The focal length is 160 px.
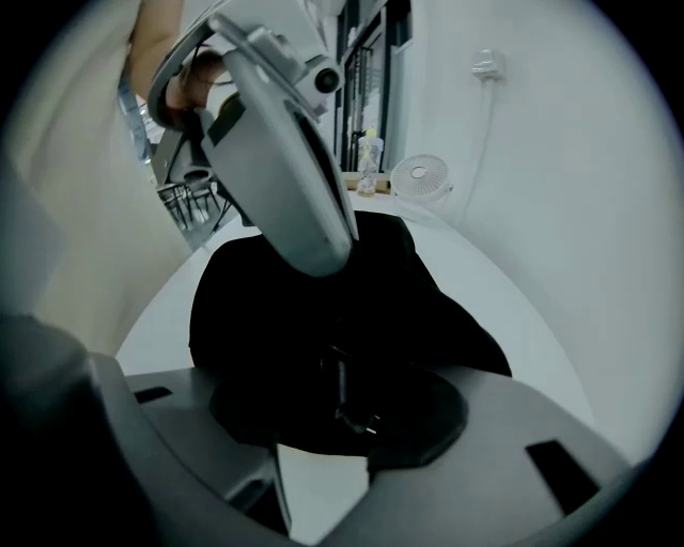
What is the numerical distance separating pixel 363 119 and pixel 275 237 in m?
2.63

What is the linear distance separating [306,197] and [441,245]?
0.36 m

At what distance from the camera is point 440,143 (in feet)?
1.41

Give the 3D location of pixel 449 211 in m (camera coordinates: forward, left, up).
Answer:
(0.471, -0.374, 0.198)

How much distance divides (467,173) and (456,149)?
96mm

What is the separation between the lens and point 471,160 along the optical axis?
0.34m

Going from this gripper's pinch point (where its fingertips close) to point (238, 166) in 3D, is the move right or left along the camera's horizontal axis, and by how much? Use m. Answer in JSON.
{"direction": "left", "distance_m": 0.026}

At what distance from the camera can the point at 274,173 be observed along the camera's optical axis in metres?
0.04

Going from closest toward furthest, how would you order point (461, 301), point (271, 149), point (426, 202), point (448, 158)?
point (271, 149) < point (461, 301) < point (426, 202) < point (448, 158)

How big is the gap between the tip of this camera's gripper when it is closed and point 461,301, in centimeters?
19.6

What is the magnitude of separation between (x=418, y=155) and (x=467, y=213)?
227 millimetres

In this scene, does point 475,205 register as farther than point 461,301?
Yes

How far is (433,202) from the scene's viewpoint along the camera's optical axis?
1.161 ft

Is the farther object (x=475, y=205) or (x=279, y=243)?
(x=475, y=205)

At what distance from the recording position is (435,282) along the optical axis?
0.730 ft

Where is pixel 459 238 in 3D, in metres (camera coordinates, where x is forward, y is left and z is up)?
(0.353, -0.304, 0.077)

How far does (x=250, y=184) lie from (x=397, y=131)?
1.78m

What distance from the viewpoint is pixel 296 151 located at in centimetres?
4.3

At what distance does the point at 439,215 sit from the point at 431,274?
41.1cm

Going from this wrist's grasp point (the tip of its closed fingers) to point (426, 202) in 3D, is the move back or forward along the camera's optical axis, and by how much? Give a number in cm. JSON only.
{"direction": "forward", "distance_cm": 24.9}

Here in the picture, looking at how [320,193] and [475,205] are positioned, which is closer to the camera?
[320,193]

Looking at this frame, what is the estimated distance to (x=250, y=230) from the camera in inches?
13.07

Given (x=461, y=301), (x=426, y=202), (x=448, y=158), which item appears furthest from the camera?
(x=448, y=158)

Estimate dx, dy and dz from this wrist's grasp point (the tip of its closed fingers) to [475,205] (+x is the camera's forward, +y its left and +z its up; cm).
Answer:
(26.4, -40.1, 23.7)

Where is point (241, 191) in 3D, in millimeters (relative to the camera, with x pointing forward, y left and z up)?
(47, 33, 26)

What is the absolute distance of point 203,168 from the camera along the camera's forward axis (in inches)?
2.90

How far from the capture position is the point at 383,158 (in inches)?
57.21
